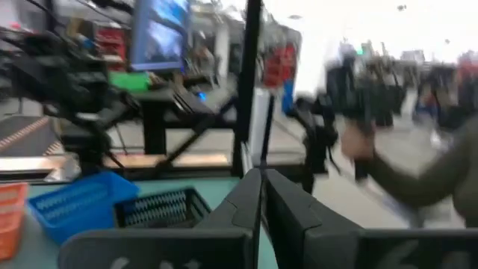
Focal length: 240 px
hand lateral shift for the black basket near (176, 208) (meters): left by 0.140
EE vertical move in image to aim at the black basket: down
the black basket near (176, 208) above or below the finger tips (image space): below
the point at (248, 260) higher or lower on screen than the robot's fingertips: lower
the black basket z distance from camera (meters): 0.481
